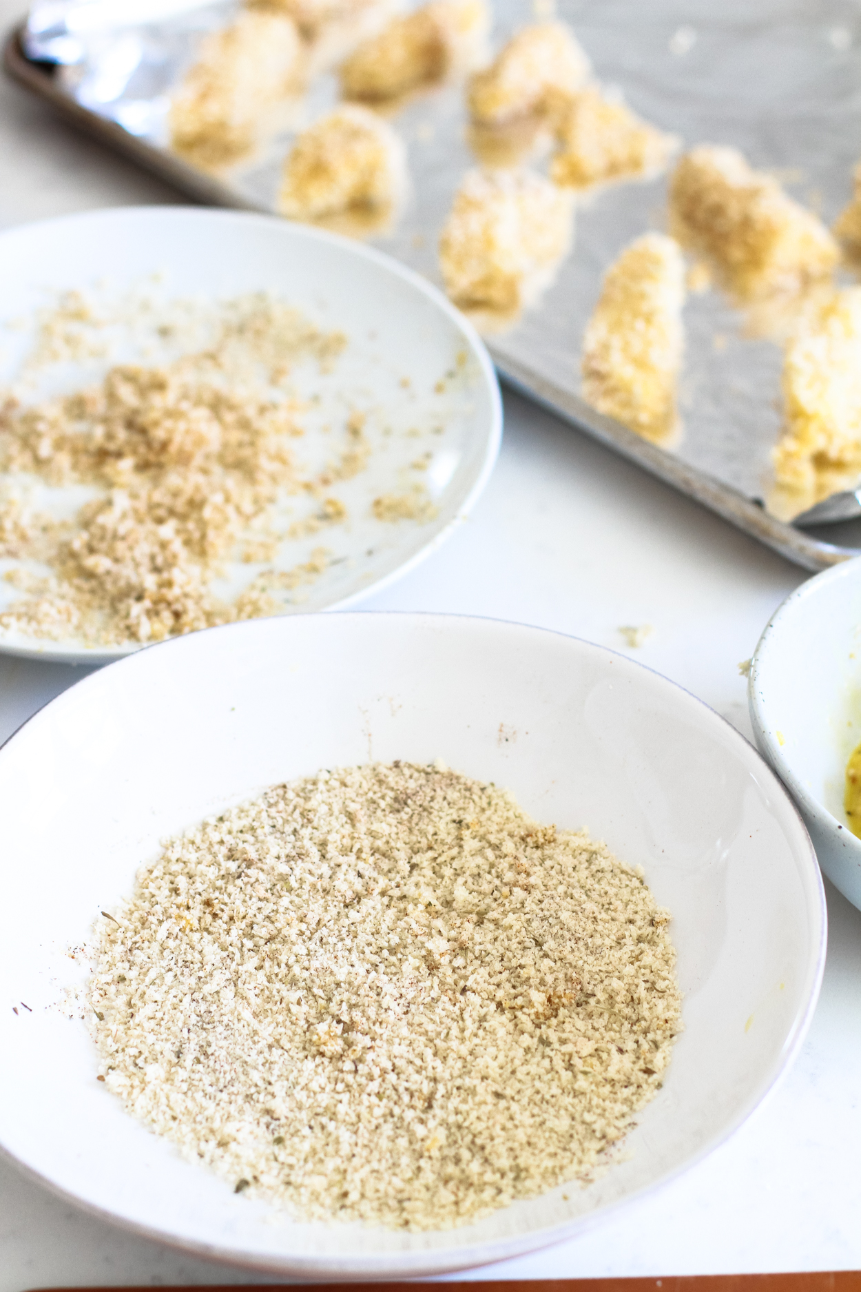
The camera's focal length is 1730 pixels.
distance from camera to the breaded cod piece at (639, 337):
51.1cm
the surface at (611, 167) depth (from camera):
63.2cm
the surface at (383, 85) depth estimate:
68.3cm
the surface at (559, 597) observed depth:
46.7cm
